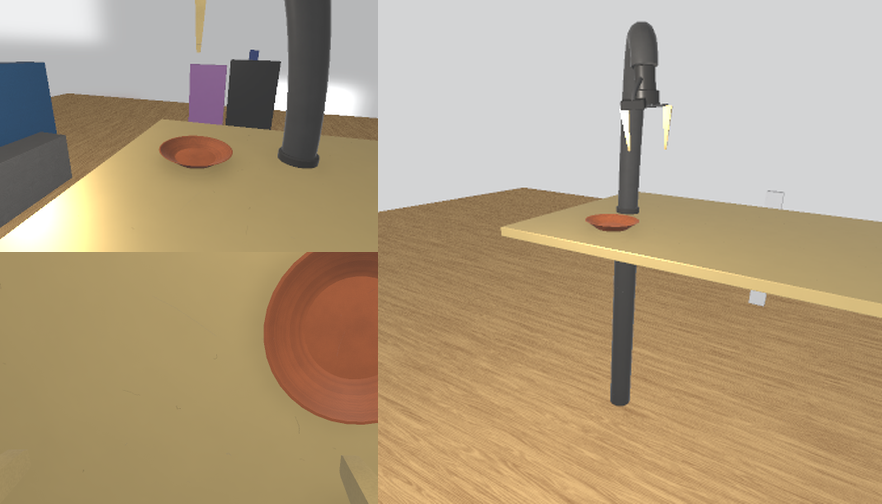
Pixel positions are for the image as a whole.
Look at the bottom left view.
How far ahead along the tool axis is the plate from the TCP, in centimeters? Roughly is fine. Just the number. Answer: 23
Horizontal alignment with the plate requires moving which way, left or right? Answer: right
